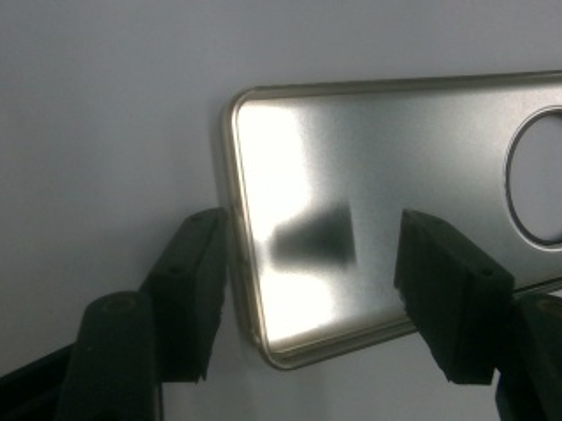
From the camera's point of view, is the point at [313, 160] more than 20 cm away?
no
Of the two, the point at [118, 39] and the point at [492, 27], which is closest to the camera?
point at [118, 39]
Work out how far the case at [397, 158] is from the camera's viewpoint. I need it in cm. Roughly is fine. Just the number.
13
Please tell me the depth of the point at [475, 325] as seen from the camera. I need it in cm. Roughly is fine. Just the number.
7
Which lies at a shorter distance from the camera: the point at [345, 341] or the point at [11, 320]?
point at [11, 320]
How far is the point at [343, 204] from where the picture was taken? I need it in cm. Roughly is fine. Just the number.
12
What's the straight distance from the case at [397, 158] over to the point at [313, 160]? I need it in cm. Roughly is fine. Just the number.
3
